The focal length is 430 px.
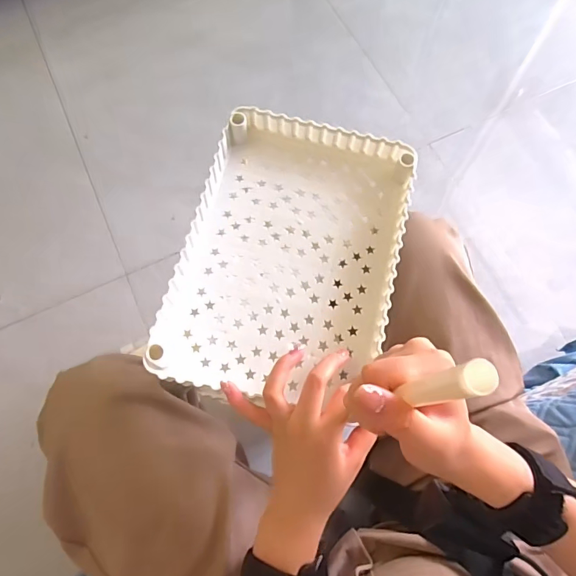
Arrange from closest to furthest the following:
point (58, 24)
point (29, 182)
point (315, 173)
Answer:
point (315, 173), point (29, 182), point (58, 24)

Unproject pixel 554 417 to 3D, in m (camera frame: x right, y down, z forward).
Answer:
(0.327, 0.158, 0.531)

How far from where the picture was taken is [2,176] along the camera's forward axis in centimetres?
107.8

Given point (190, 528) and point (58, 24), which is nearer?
point (190, 528)

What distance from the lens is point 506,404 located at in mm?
424

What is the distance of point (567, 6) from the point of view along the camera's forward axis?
1414mm

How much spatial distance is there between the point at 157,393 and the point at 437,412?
0.979 ft

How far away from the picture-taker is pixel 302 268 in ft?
1.419

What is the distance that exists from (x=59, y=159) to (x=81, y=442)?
96.0 centimetres

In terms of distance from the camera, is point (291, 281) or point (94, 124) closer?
point (291, 281)

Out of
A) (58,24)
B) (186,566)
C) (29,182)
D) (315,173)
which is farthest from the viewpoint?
(58,24)

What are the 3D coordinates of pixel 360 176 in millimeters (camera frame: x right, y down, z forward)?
(77, -118, 462)

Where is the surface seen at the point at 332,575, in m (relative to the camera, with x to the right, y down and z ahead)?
(0.041, 0.265, 0.399)

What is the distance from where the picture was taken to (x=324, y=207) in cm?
45.0

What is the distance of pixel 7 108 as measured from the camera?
1.358 m

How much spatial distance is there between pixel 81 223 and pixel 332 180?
2.732 feet

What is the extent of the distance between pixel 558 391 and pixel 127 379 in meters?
0.543

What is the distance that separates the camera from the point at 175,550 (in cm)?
39.3

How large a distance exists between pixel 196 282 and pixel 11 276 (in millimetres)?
816

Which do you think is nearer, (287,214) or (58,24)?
(287,214)

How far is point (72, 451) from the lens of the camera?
0.399 metres

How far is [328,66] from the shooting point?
1.201 m

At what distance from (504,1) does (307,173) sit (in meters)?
1.584
